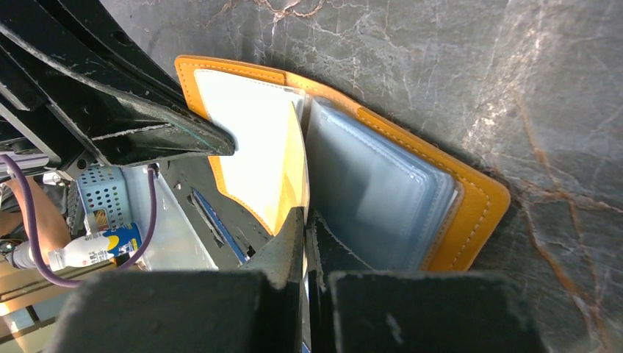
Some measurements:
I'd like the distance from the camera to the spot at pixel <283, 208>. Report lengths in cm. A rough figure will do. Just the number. 18
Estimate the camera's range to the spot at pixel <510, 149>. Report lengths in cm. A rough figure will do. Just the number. 8
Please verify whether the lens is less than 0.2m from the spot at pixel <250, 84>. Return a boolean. true
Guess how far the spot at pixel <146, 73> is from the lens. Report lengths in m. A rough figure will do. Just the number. 0.17
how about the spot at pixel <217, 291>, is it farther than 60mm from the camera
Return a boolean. false
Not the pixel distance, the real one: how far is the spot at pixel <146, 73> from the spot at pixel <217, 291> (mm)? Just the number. 170
